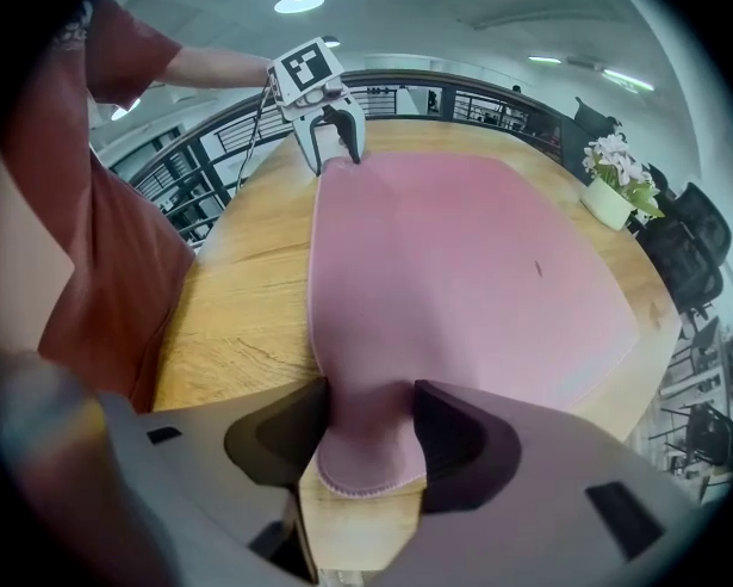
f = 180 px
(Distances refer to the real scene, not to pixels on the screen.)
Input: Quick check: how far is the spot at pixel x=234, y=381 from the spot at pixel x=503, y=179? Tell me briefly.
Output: Roughly 46.4 centimetres in a straight line.
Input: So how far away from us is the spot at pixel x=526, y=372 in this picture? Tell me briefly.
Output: Depth: 9.6 centimetres.
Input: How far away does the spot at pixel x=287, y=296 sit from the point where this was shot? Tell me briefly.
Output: 14.7 centimetres from the camera.
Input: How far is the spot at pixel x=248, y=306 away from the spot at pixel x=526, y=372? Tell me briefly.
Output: Estimated: 22.9 centimetres.
